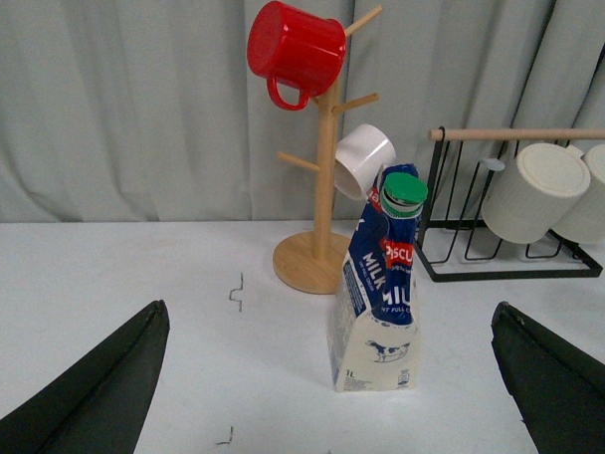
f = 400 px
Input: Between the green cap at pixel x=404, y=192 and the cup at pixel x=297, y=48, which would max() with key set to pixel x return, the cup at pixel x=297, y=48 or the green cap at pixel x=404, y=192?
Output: the green cap
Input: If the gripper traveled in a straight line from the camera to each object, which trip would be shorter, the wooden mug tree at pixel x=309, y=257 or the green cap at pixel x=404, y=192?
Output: the green cap
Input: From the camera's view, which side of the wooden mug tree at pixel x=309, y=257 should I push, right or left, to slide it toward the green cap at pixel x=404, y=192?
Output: left
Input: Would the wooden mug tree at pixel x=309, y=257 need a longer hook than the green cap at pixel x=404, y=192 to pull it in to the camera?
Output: yes
